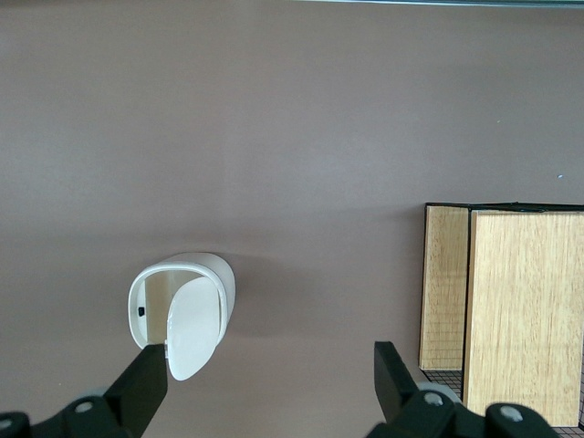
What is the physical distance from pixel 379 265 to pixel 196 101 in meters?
0.422

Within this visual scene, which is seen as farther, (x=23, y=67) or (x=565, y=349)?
(x=23, y=67)

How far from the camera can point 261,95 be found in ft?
1.950

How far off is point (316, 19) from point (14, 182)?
583 millimetres

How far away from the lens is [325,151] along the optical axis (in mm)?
604

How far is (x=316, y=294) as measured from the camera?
621 mm

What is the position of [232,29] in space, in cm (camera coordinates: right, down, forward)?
(-10.7, -31.9, 58.6)

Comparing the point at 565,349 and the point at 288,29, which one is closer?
the point at 565,349

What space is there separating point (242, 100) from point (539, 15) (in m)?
0.531

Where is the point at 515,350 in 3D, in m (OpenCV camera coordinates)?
(0.289, 0.174, 0.460)

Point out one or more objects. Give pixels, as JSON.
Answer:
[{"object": "lid", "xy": [193, 328]}]

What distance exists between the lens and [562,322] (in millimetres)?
460

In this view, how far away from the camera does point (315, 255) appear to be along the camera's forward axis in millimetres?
616

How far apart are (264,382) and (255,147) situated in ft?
1.372

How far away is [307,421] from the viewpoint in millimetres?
637

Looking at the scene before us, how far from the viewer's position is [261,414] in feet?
2.079

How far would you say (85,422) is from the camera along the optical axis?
0.088 metres

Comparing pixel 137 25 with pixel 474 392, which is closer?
pixel 474 392
